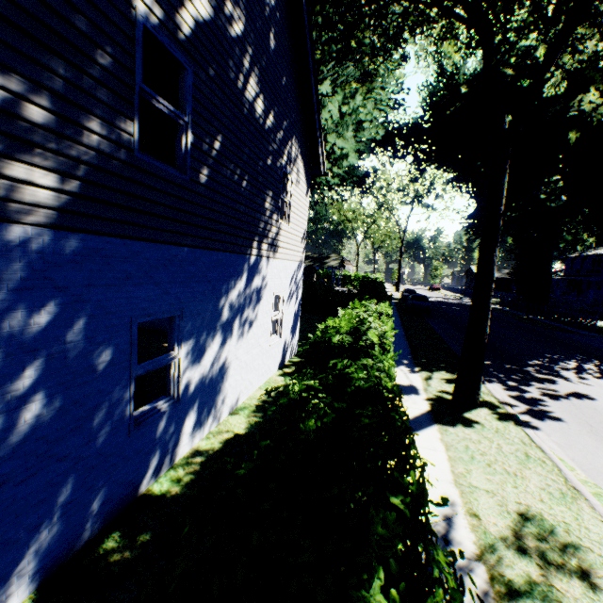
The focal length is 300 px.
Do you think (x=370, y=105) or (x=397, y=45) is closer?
(x=397, y=45)

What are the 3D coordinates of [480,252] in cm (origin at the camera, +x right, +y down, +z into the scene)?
(442, -122, 743)

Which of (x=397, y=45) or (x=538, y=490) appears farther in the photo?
(x=397, y=45)

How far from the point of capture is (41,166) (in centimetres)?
263

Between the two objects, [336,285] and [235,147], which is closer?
[235,147]

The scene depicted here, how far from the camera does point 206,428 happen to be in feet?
19.0

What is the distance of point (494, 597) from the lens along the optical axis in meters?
3.13

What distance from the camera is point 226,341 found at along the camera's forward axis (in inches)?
244

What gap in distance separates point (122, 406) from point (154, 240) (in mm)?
2147

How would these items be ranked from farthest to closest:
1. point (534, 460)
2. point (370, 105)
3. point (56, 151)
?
point (370, 105) > point (534, 460) > point (56, 151)

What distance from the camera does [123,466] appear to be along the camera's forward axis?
12.8ft

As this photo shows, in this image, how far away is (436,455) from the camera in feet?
18.2

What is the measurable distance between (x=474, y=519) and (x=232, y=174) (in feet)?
22.0

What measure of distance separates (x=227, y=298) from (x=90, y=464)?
3367 millimetres

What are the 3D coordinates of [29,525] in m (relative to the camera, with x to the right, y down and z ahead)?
(-2.57, 2.11, 2.85)

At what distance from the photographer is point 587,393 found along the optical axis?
385 inches

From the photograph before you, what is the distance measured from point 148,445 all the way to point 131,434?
0.46 m

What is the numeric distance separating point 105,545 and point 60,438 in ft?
4.88

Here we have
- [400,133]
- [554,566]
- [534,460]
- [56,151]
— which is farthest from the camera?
[400,133]

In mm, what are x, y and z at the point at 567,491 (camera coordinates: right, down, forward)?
(4276, 3050, 4844)

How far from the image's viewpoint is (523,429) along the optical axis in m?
6.81

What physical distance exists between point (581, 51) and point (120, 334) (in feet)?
28.1

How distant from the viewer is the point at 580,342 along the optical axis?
61.7ft
